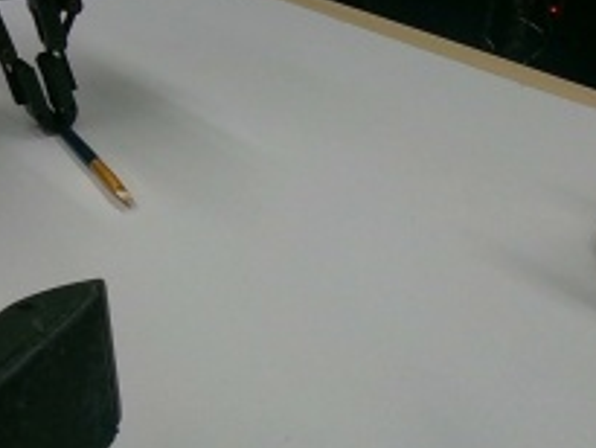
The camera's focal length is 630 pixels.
1. Depth order question: does point column 350, row 333 come after point column 353, row 144 going away from the camera?
A) No
B) Yes
A
2. Distance from camera: which is greater, point column 77, row 45 or point column 47, row 248?
A) point column 77, row 45
B) point column 47, row 248
A
3. I'd like the distance from the camera to point column 77, row 53.
A) 411.4cm
B) 100.8cm
C) 49.9cm
D) 203.6cm
C
4. Which is farther away in this picture, point column 486, row 7 or point column 420, row 295?
A) point column 420, row 295
B) point column 486, row 7
B
